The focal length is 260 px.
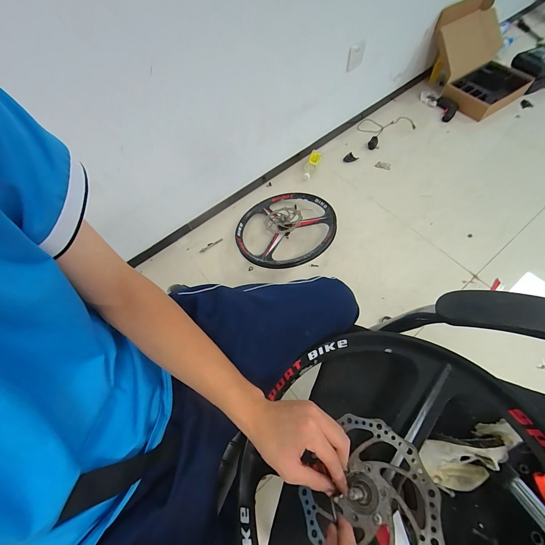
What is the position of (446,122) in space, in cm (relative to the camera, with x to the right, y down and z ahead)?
(93.0, -80.4, 137.5)

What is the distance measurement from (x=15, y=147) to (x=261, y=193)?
111.3 centimetres

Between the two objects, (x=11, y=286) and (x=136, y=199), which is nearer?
(x=11, y=286)

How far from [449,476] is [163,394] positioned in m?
0.425

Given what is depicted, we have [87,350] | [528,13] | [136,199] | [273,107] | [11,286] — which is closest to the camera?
[11,286]

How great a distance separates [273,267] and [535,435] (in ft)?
2.492

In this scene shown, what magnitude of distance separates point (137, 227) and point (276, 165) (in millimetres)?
718

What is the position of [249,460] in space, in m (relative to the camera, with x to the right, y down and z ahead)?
(-0.037, 0.305, 0.418)

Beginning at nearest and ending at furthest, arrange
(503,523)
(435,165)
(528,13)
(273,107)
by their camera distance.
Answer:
(503,523), (273,107), (435,165), (528,13)

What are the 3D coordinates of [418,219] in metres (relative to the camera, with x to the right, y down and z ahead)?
(0.641, -0.233, 1.128)

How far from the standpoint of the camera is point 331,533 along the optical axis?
0.852 ft

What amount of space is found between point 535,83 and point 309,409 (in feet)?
6.806

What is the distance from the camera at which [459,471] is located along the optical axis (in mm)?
363

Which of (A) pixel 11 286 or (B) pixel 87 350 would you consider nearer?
(A) pixel 11 286

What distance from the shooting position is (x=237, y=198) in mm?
1219

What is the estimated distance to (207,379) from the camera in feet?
1.057

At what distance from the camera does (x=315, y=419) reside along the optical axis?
0.294m

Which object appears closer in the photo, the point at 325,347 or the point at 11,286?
the point at 11,286

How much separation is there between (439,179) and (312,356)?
1155 mm

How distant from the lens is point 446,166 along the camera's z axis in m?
1.207

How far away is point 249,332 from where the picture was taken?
1.408 ft

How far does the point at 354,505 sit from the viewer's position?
0.946 feet

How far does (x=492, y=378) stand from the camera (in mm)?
318
